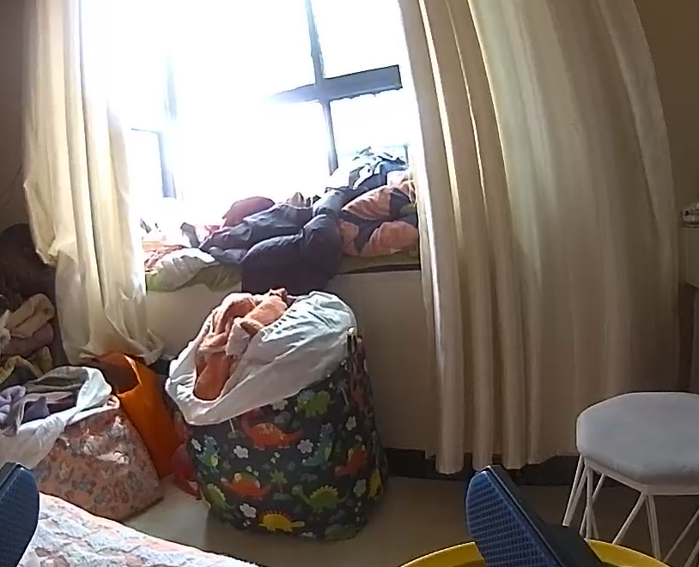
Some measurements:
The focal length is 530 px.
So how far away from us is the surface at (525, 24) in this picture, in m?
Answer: It's 1.216 metres away.
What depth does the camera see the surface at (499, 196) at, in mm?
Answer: About 1249 millimetres from the camera.
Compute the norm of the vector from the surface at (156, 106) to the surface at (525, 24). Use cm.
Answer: My estimate is 199.2 centimetres.
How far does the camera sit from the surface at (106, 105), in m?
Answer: Somewhere near 1.707 metres.
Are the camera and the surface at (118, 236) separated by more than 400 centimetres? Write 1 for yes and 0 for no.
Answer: 0
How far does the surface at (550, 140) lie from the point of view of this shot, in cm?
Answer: Close to 123.4 centimetres.
